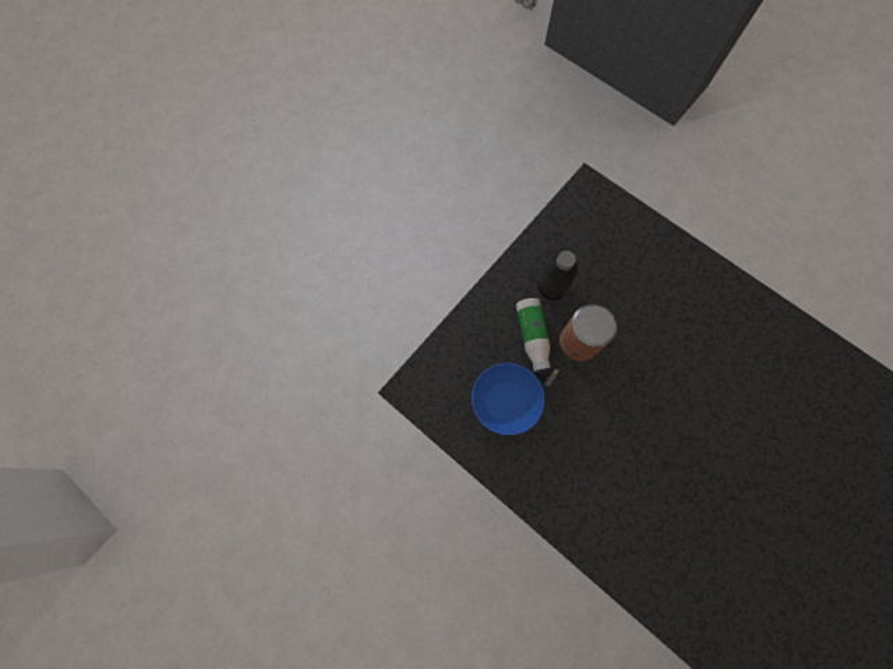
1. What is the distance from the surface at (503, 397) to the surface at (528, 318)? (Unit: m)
0.151
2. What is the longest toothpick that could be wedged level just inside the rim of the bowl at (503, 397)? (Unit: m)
0.122
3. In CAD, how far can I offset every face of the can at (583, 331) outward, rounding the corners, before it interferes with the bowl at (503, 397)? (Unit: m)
0.080
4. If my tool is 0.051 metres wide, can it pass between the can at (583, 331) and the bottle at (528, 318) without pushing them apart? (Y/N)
N
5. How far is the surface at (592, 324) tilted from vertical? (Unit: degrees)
90
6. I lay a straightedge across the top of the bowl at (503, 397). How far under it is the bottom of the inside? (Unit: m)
0.037
